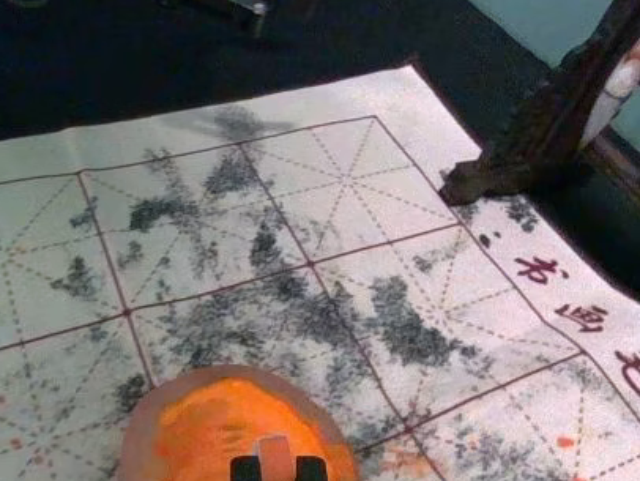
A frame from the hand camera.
**Tell me the distance from the viewpoint to the small block at pixel 275,456.
Options: 15 cm | 22 cm | 11 cm | 8 cm**
15 cm

**Tell me by how much point 74,96 is farther from the camera than point 212,425.
Options: 8 cm | 13 cm**
13 cm

**Tell me which of point 292,406 and point 131,141 is more distant from the lens.
Options: point 292,406 | point 131,141**
point 131,141

**Find the distance between point 100,469 and the camera.
Options: 11 cm | 24 cm**
24 cm

**Point 524,464 or point 509,32: which one is nearer the camera?
Options: point 524,464 | point 509,32**
point 524,464

**Measure how far point 524,464 and the small block at pixel 275,456 are from each other.
Options: 30 cm | 15 cm**
15 cm

